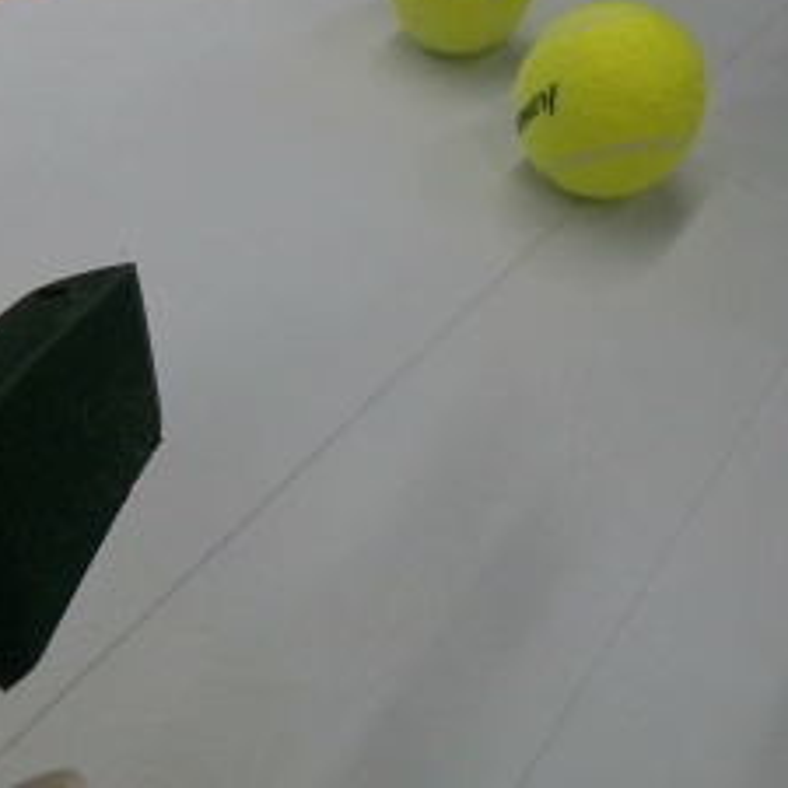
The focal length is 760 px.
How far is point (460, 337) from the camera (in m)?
0.24
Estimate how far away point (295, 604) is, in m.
0.18
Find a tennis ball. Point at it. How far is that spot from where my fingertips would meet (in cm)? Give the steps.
Where the fingertips would meet: pixel (470, 334), depth ≈ 10.8 cm
Tennis ball: pixel (611, 82), depth ≈ 24.3 cm
Ahead = object depth − fingertip depth = 24.3 − 10.8 = 13.5 cm
Right of the fingertips ≈ 5.1 cm
Down from the fingertips ≈ -8.7 cm
Distance = √(ahead² + right² + down²) = √(13.5² + 5.1² + (-8.7)²) = 16.9 cm
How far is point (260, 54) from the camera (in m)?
0.34
